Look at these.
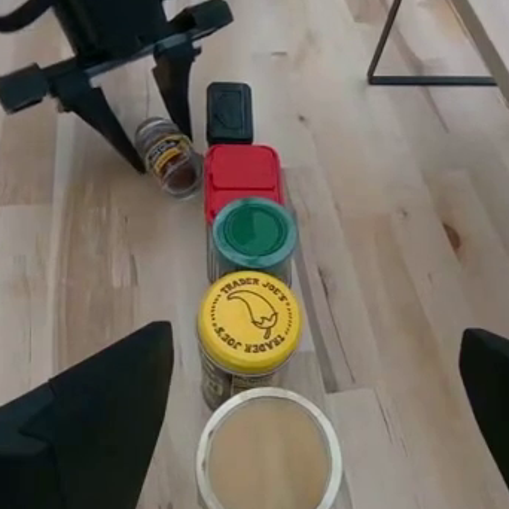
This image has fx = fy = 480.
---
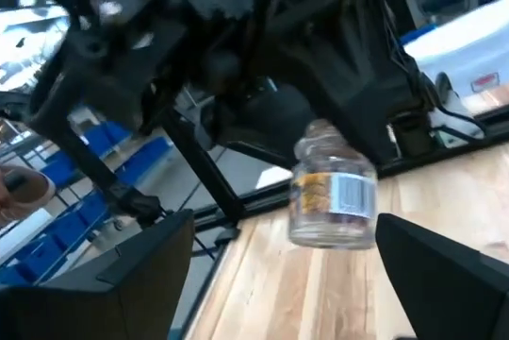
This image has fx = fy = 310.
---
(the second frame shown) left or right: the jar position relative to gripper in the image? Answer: right
